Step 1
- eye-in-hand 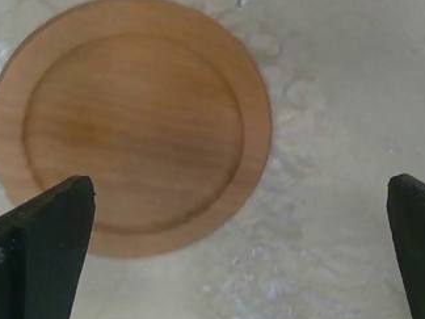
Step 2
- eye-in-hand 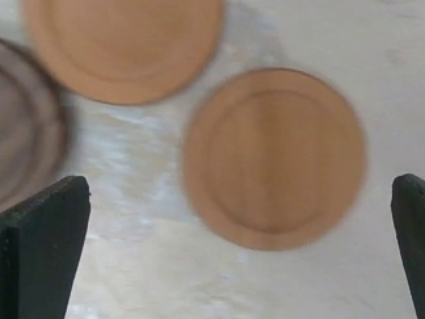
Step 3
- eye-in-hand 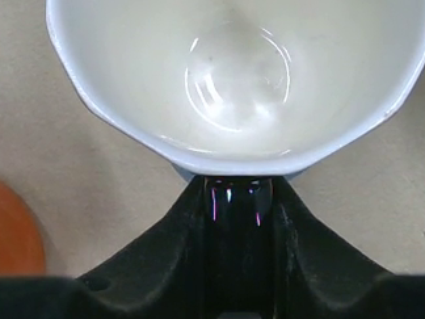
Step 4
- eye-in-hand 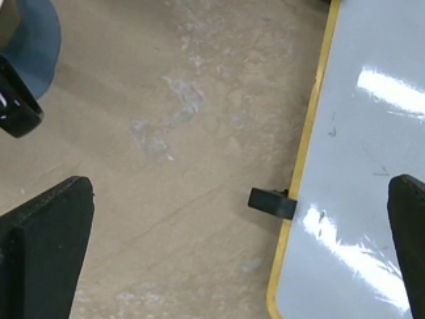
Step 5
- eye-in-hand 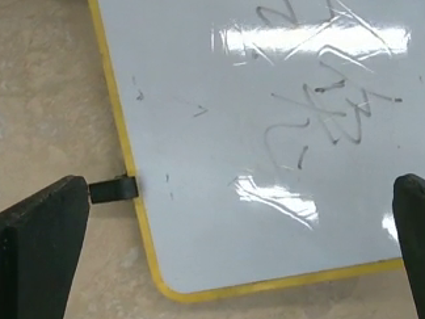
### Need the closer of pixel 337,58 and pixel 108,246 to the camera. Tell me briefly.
Looks like pixel 337,58.

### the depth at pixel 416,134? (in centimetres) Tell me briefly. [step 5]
Depth: 28.1 cm.

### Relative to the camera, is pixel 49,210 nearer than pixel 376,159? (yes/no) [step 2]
yes

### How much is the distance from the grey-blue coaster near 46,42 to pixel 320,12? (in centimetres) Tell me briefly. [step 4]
Close to 18.6 cm.

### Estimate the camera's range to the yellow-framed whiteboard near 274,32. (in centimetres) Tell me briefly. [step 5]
About 29.6 cm.

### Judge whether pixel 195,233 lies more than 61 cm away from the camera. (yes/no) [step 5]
no

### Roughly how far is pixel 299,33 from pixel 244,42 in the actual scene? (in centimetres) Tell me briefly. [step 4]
Approximately 4.0 cm.

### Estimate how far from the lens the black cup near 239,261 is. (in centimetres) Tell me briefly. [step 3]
Maybe 11.3 cm.

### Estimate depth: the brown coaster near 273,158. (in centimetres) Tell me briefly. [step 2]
The camera is 24.9 cm from the brown coaster near 273,158.

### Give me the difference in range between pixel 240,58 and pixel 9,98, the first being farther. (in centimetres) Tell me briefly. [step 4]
Close to 11.9 cm.

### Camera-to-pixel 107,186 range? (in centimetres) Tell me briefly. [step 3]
22.8 cm or so.

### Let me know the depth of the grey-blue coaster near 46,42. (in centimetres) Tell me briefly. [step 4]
Maybe 32.8 cm.

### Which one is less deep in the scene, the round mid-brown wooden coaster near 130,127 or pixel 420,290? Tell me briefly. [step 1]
That would be pixel 420,290.

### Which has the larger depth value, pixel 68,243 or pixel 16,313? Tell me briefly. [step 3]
Pixel 68,243, by depth.

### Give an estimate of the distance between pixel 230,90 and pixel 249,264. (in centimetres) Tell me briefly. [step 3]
I get 4.6 cm.

